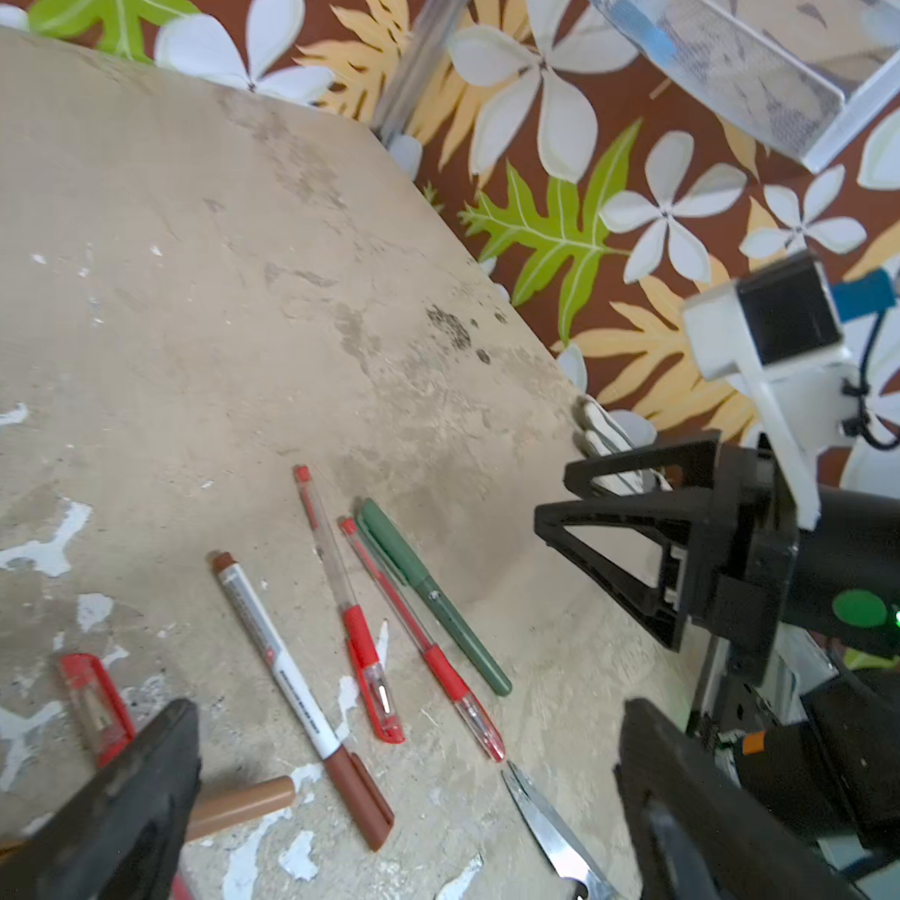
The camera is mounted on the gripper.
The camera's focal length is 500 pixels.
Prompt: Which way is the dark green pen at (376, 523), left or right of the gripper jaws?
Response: left

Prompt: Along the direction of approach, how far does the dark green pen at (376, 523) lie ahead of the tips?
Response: 194 mm

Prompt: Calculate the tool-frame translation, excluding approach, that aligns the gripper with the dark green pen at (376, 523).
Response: left 21 mm, down 92 mm

